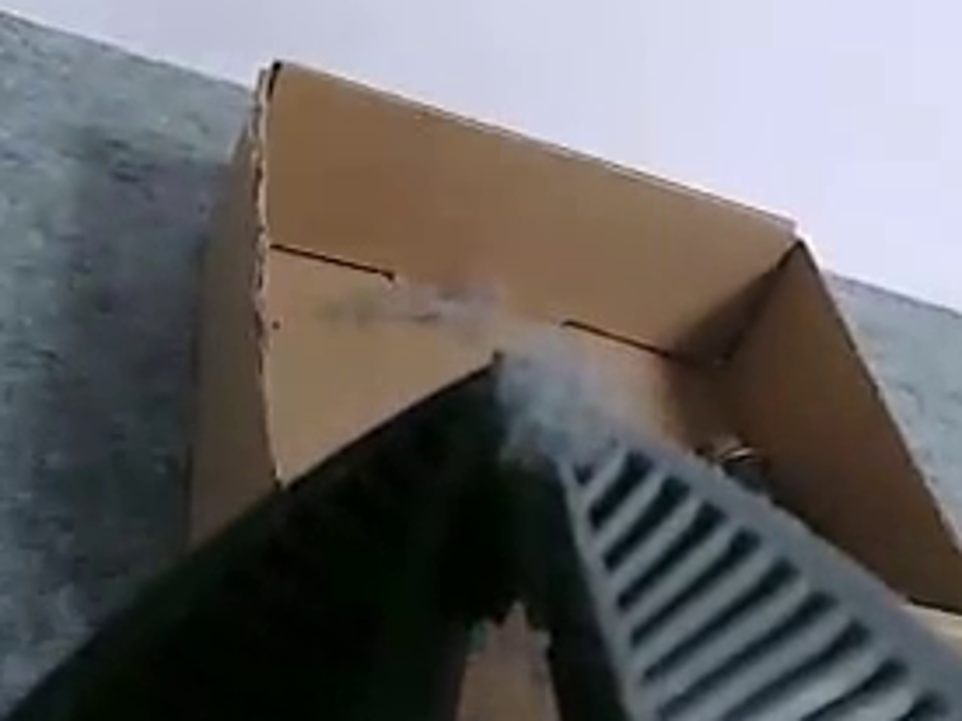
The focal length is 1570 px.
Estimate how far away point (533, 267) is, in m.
0.407
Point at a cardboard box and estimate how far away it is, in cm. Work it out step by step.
Pixel: (400, 239)
Opposite edges: (205, 295), (882, 401)
Size in the image = sqrt((882 - 205)^2 + (401 - 295)^2) = 685 px
True size ≈ 16.3 cm
Depth = focal length * true size / size in the image = 1570 * 16.3 / 685 = 37.4 cm
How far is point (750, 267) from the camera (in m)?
0.424
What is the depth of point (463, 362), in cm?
39.1
